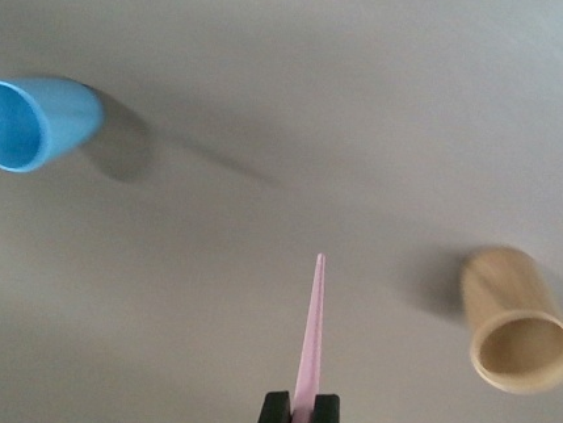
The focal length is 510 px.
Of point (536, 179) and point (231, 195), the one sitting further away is point (231, 195).
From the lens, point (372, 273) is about 53.9 centimetres away.
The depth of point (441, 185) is 48.6 centimetres.
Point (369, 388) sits 59.3 centimetres from the camera.
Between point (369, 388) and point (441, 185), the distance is 26.5 centimetres.
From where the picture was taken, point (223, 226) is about 56.4 centimetres away.
